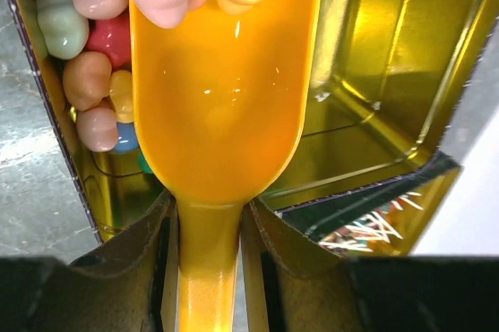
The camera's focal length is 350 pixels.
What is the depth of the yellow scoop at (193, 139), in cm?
12.2
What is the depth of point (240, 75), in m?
0.127
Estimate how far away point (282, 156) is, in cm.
12.1
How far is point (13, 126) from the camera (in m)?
0.155
